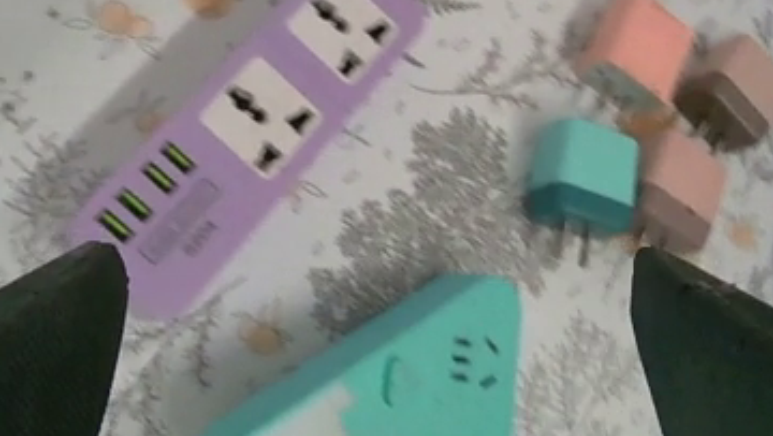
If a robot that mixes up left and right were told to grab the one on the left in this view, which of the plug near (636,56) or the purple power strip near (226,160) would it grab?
the plug
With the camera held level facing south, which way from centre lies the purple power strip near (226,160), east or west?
east
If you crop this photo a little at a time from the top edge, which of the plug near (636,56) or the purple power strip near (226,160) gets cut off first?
the plug
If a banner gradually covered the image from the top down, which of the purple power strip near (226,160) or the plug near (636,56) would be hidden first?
the plug
